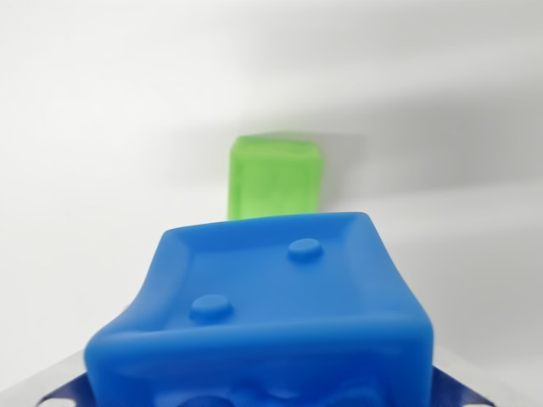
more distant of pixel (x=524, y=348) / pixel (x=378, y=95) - pixel (x=524, y=348)
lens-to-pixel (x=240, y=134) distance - 0.295 m
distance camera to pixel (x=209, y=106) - 0.290 m
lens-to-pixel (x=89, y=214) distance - 0.313 m
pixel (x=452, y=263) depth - 0.321 m
